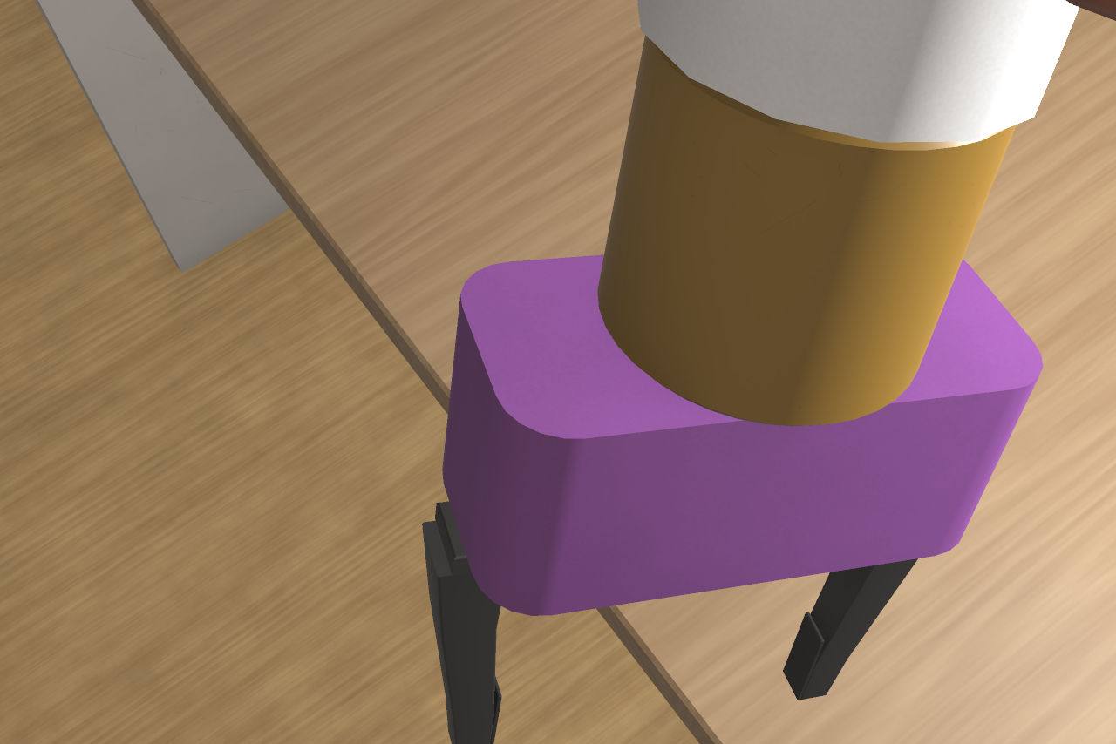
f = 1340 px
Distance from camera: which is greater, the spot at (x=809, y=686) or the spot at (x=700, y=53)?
Farther: the spot at (x=809, y=686)

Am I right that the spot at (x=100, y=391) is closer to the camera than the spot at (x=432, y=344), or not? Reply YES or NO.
NO

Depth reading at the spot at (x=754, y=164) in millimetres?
It's roughly 220 millimetres from the lens.

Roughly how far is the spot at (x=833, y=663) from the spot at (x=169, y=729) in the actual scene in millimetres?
961 millimetres

